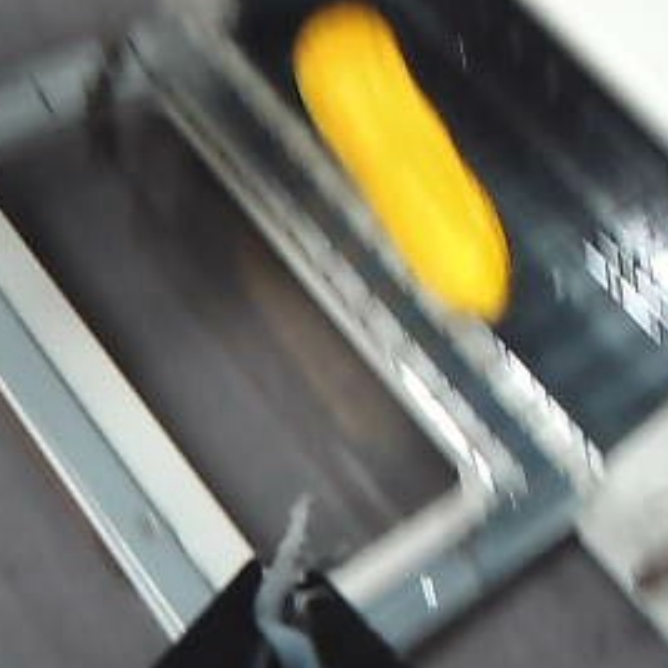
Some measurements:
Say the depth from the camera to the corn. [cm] 41.4 centimeters.
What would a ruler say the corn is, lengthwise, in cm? 13.7 centimeters.
